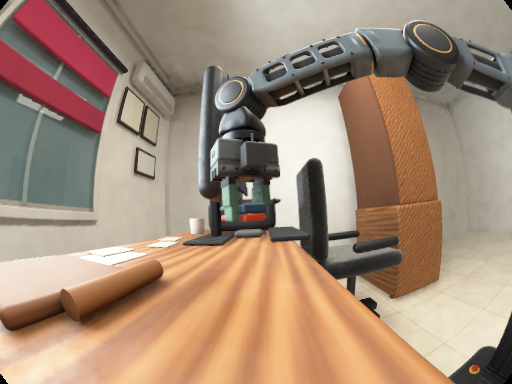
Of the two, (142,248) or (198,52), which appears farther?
(198,52)

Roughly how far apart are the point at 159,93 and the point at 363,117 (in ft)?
8.246

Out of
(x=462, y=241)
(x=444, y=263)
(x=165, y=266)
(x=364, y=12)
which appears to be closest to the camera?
(x=165, y=266)

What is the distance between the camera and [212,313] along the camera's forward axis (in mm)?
170

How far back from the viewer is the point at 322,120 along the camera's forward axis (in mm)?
2562

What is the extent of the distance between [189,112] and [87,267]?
9.670ft

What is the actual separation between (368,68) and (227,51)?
8.356ft

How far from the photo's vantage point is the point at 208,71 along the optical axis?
0.618 metres

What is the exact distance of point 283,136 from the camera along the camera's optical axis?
2.558m

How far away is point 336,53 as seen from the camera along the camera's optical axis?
0.208 m

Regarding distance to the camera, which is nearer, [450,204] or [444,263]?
[444,263]

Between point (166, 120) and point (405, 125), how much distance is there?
3.146 meters

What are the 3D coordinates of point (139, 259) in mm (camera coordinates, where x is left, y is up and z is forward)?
(295, -171, 394)

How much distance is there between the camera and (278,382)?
72mm

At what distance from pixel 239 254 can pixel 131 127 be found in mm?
1985

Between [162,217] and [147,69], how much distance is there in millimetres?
1974

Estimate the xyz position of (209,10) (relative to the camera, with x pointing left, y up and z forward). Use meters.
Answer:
(0.501, 1.956, 1.322)

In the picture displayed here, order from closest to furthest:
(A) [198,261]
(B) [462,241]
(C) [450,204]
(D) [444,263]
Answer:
(A) [198,261] → (D) [444,263] → (B) [462,241] → (C) [450,204]

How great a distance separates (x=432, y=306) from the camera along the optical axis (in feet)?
2.691

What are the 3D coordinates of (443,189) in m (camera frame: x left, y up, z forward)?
(-3.547, 0.047, 2.318)

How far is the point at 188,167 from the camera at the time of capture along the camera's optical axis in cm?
257.5

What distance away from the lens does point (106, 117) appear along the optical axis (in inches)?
49.55

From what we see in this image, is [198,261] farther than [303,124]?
No
